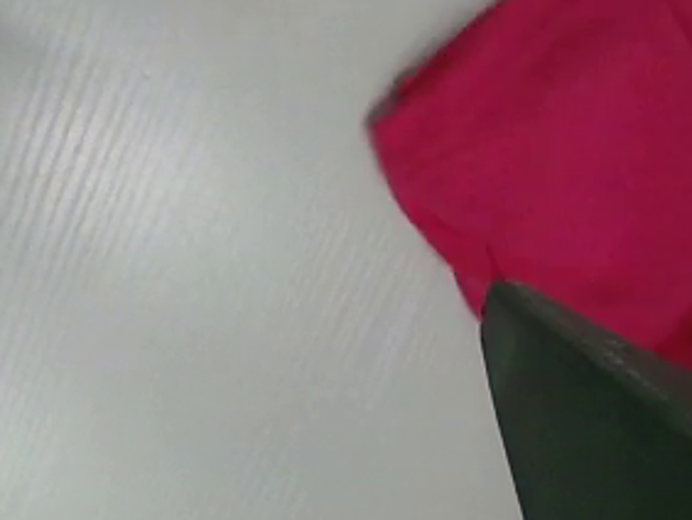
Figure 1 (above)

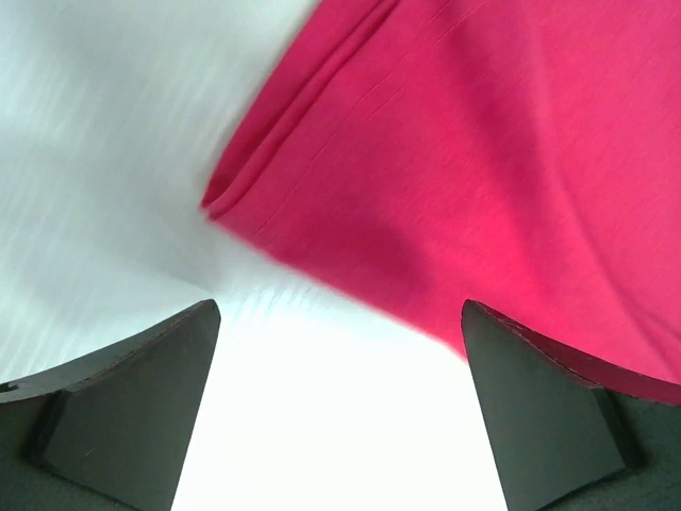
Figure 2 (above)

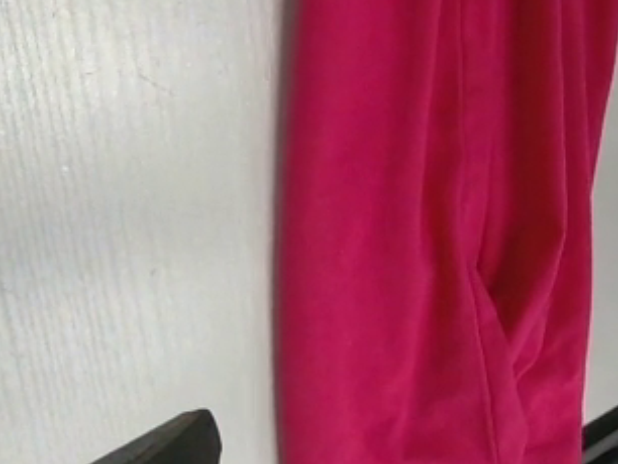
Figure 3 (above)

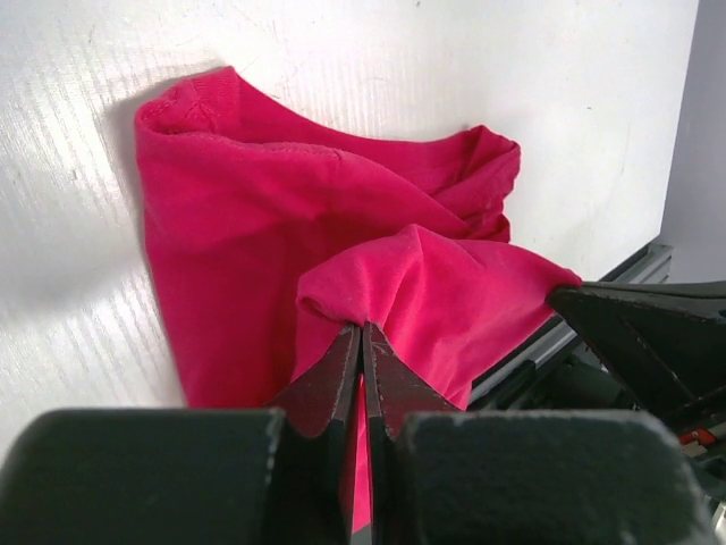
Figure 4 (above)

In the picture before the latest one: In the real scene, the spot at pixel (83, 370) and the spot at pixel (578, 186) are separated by 0.22 metres, point to point.
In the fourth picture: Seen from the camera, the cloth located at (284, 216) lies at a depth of 0.20 metres.
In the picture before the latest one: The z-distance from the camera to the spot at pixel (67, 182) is 0.23 metres.
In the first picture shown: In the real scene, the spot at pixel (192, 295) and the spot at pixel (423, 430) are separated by 0.11 metres, point to point.
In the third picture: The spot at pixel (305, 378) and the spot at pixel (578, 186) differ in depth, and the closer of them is the spot at pixel (305, 378).
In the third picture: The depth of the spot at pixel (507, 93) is 0.31 metres.
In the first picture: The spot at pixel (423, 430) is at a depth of 0.37 metres.
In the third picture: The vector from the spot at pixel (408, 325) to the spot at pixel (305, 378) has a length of 0.05 metres.
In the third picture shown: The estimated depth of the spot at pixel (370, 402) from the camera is 0.30 metres.
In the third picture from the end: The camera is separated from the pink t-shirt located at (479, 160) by 0.17 metres.
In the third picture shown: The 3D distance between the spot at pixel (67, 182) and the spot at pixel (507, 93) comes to 0.17 metres.
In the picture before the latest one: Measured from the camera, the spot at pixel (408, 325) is 0.30 metres away.
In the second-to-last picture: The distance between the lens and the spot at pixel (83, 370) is 0.24 metres.
